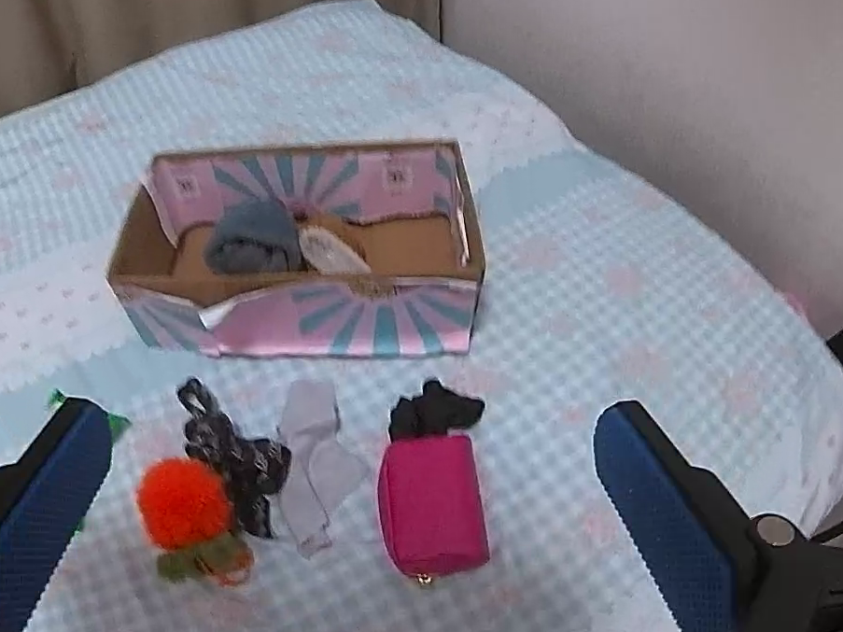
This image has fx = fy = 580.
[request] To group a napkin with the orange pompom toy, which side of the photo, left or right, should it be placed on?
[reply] Left.
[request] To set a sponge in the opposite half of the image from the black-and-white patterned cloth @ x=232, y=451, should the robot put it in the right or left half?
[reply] Right.
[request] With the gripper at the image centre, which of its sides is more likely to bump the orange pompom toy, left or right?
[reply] Left.
